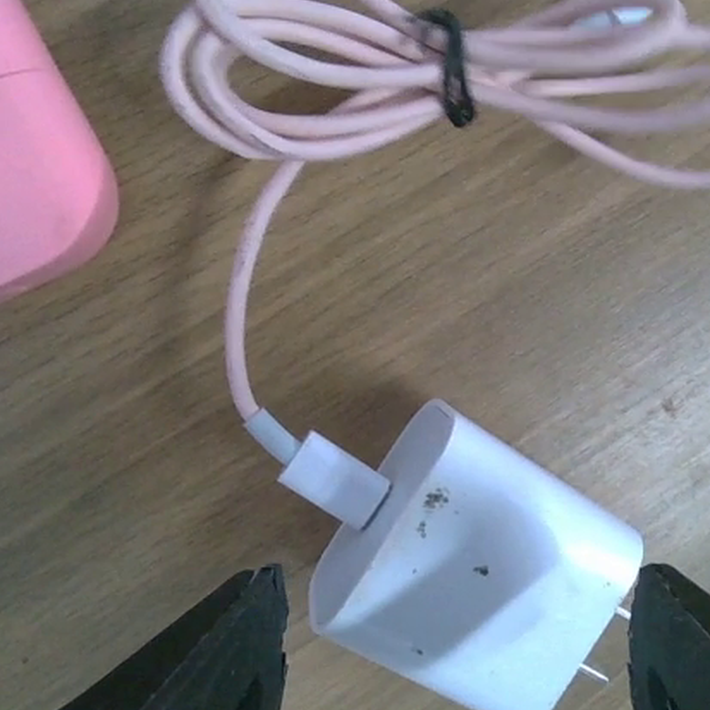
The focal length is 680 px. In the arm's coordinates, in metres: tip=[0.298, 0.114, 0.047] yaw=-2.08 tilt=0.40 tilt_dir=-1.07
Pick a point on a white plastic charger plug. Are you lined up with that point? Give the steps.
White plastic charger plug: pixel (473, 585)
Where the gripper would land: (440, 578)
Error right in the image ≈ 0.005 m
Error up in the image ≈ -0.002 m
Image right, in the arm's axes = (cos(yaw), sin(yaw)) = (cos(-2.08), sin(-2.08)) = (-0.487, -0.873)
Image up, in the arm's axes = (-sin(yaw), cos(yaw)) = (0.873, -0.487)
Move = error right × image right + error up × image up = 0.005 × (-0.487, -0.873) + (-0.002) × (0.873, -0.487) = (-0.004, -0.003) m
New position = tip + move = (0.298, 0.114) + (-0.004, -0.003) = (0.294, 0.111) m
Length of the move = √((-0.004)² + (-0.003)²) = 0.005 m
Lined up (within 0.02 m)? 0.005 < 0.02, so yes
